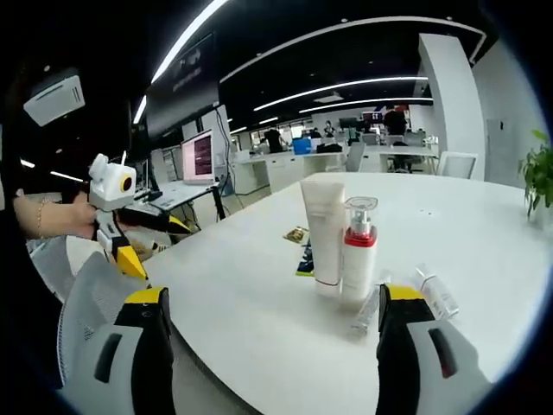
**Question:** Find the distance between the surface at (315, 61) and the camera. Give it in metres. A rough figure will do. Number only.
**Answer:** 2.84

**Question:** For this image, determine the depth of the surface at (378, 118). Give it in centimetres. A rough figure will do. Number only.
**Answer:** 395

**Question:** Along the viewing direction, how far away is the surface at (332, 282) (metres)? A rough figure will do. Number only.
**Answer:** 0.25

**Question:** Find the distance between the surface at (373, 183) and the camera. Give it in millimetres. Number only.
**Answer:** 785

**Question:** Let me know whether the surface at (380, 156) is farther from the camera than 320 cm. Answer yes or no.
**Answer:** no

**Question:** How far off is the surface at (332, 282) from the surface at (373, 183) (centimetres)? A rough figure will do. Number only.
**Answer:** 70

